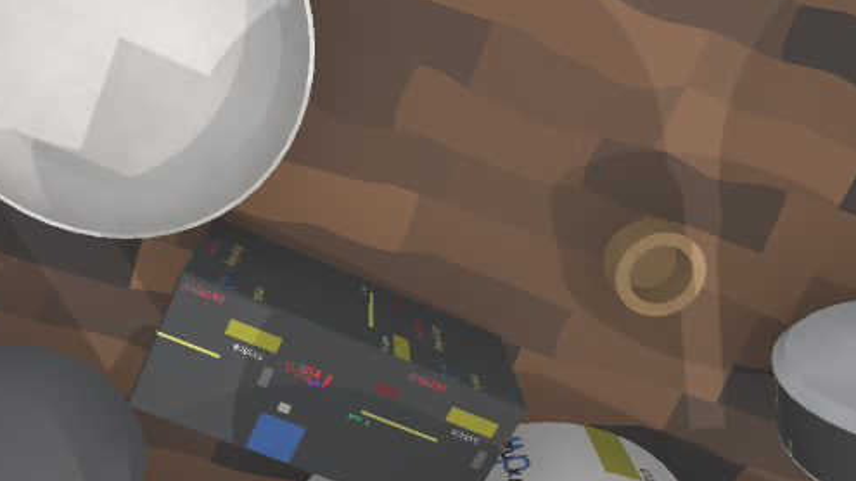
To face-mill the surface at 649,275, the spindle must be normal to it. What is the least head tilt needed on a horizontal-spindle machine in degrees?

about 89 degrees

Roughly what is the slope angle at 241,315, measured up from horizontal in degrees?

about 0 degrees

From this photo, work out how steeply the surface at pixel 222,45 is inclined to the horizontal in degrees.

about 0 degrees

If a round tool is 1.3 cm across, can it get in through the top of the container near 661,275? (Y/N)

Y

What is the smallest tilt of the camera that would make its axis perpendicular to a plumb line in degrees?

about 69 degrees

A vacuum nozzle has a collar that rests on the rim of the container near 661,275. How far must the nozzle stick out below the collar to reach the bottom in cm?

about 1.3 cm

